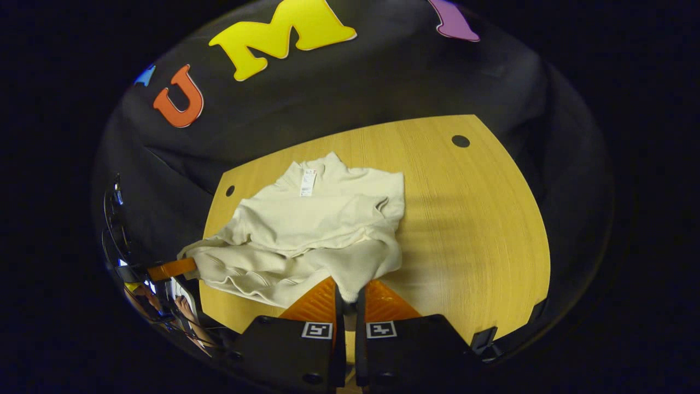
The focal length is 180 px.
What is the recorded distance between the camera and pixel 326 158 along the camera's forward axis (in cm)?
51.6

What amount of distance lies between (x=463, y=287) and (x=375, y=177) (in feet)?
1.17

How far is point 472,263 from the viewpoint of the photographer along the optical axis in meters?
0.27

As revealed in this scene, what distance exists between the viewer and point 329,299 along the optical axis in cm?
10.2

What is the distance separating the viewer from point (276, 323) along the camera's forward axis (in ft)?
0.21

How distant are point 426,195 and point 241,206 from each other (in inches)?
20.43

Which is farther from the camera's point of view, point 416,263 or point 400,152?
point 400,152

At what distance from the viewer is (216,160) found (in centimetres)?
62.3

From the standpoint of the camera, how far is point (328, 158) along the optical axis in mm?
513

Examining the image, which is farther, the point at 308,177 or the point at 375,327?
the point at 308,177

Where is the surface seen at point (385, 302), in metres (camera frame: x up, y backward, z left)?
(-0.076, -0.097, -0.024)

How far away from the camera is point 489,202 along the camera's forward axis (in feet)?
1.02

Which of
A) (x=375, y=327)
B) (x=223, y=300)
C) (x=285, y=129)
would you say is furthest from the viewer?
(x=285, y=129)

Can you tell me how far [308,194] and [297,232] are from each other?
0.394 feet

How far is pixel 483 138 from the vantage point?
1.267ft

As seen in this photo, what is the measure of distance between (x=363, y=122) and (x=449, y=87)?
12.93 inches

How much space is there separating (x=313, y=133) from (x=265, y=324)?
24.43 inches

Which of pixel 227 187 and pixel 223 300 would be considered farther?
pixel 227 187

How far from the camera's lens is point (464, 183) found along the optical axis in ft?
1.15

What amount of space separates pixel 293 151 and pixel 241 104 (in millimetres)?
283

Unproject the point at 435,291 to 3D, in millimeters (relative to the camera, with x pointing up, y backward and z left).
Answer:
(-197, -269, -166)

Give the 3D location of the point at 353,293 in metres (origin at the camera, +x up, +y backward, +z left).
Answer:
(-0.077, -0.114, -0.002)

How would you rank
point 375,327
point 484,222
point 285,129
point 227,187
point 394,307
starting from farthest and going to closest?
point 227,187, point 285,129, point 484,222, point 394,307, point 375,327
